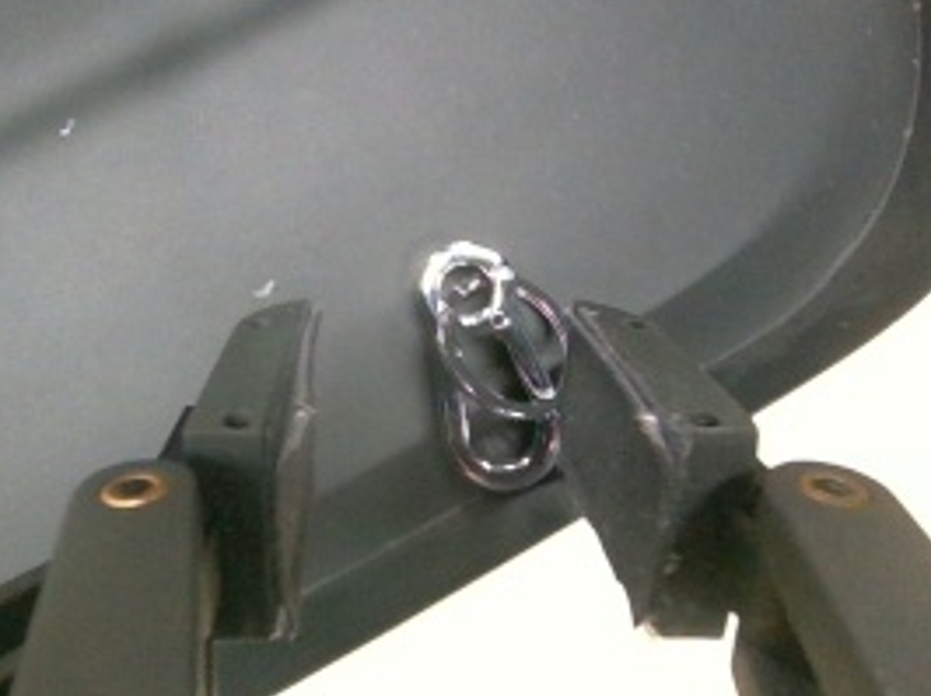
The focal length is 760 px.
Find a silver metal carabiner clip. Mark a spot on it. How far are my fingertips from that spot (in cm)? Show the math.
Where the fingertips would meet: at (432, 365), depth ≈ 11.4 cm
Silver metal carabiner clip: at (495, 316), depth ≈ 15.2 cm
Forward = object depth - fingertip depth = 15.2 - 11.4 = 3.8 cm
Right of the fingertips ≈ 1.6 cm
Down from the fingertips ≈ -0.7 cm
Straight-line distance = sqrt(forward^2 + right^2 + down^2) = sqrt(3.8^2 + 1.6^2 + (-0.7)^2) = 4.2 cm
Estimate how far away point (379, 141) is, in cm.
15.2
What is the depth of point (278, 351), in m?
0.091
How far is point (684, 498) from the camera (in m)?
0.074
